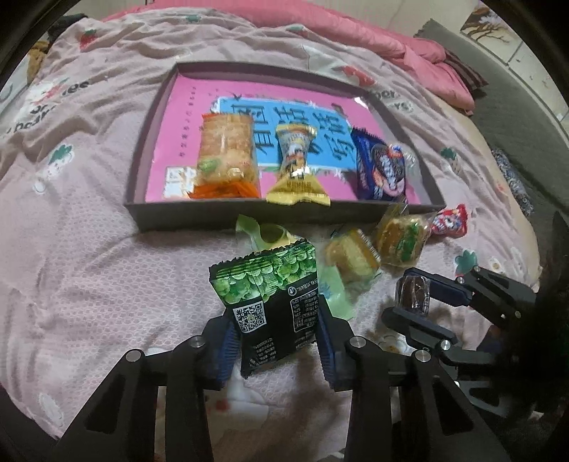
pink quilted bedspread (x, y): (106, 277)
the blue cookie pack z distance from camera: 17.7 cm.
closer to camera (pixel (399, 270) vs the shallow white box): Can't see any shallow white box.
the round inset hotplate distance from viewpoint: No round inset hotplate in view.
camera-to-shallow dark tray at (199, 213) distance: 12.8 cm.
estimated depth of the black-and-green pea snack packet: 9.2 cm.
